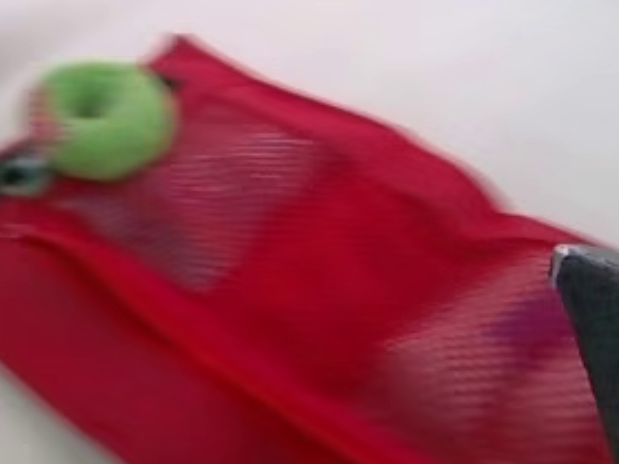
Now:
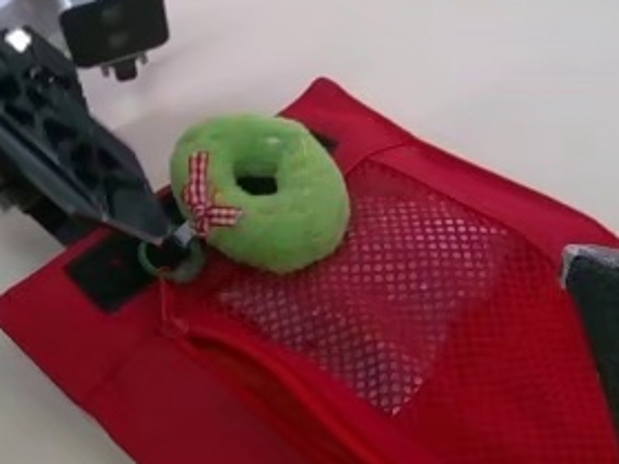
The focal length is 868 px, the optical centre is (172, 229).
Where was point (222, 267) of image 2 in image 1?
[63, 184]
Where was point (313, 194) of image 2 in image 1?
[138, 115]
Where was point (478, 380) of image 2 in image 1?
[280, 267]
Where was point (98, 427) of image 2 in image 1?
out of view
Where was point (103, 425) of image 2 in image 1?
out of view
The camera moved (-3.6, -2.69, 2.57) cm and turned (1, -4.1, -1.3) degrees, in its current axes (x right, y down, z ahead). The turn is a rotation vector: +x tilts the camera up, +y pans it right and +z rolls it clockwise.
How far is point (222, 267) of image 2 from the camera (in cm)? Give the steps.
Match in image 1: (63, 184)
Lens distortion: small
With the camera's turn undone = (63, 184) rotated by (-1, 4.1, 1.3) degrees = (127, 198)
Disparity in x = 127 − 222 = -95 px
Pixels from centre = 127 − 172 = -45 px
Depth = (focal length × move right − pixels from centre × move ahead) ÷ disparity = (868 × (-3.6) − (-45) × 2.57) ÷ (-95) = (-3124.8 − (-115.65)) ÷ (-95) = -3009.15 ÷ (-95) = 31.7 cm
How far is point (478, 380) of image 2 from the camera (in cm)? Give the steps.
Match in image 1: (280, 267)
Lens distortion: small
With the camera's turn undone = (280, 267) rotated by (-1, 4.1, 1.3) degrees = (343, 286)
Disparity in x = 343 − 478 = -135 px
Pixels from centre = 343 − 172 = 171 px
Depth = (focal length × move right − pixels from centre × move ahead) ÷ disparity = (868 × (-3.6) − 171 × 2.57) ÷ (-135) = (-3124.8 − 439.47) ÷ (-135) = -3564.27 ÷ (-135) = 26.4 cm
